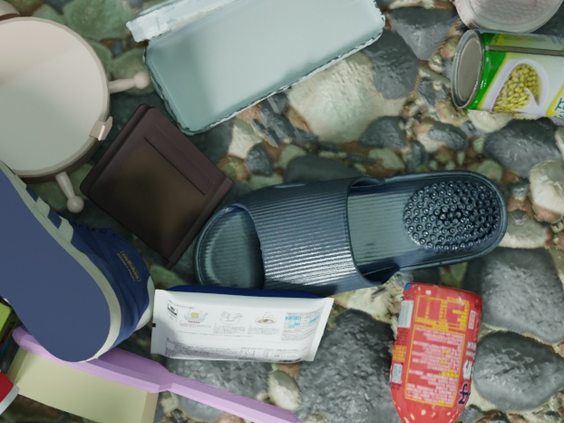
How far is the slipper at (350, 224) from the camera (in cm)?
66.1
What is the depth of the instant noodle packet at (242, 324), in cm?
65.3
